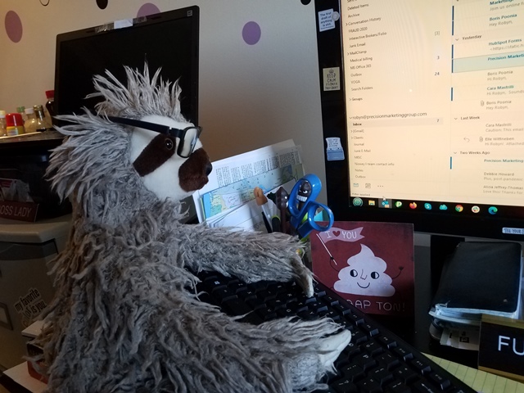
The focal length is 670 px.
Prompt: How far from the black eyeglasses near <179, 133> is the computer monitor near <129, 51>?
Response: Approximately 0.6 meters.

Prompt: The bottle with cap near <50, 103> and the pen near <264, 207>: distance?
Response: Approximately 1.0 meters.

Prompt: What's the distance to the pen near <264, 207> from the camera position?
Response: The camera is 1.3 meters from the pen near <264, 207>.

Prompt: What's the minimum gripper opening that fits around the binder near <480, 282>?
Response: 0.2 meters wide.

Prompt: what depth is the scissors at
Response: 1.2 meters.

